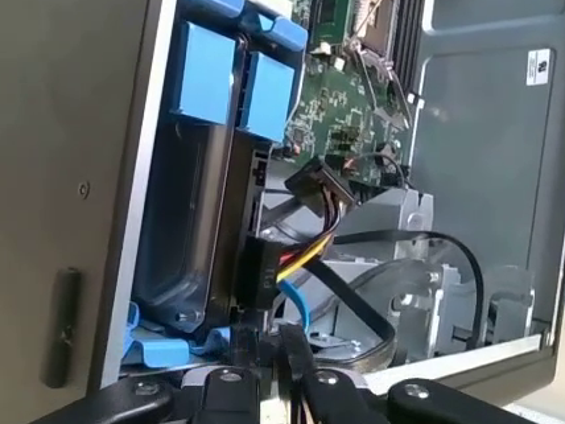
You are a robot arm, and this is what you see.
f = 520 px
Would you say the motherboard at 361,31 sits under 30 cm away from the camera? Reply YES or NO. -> NO
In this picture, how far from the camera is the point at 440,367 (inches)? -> 10.6 in
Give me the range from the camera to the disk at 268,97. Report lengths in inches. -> 6.8 in
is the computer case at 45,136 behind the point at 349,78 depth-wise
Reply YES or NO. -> NO
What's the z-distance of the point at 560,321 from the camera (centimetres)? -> 43.3 cm
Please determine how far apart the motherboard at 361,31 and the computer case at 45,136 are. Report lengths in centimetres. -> 35.0 cm
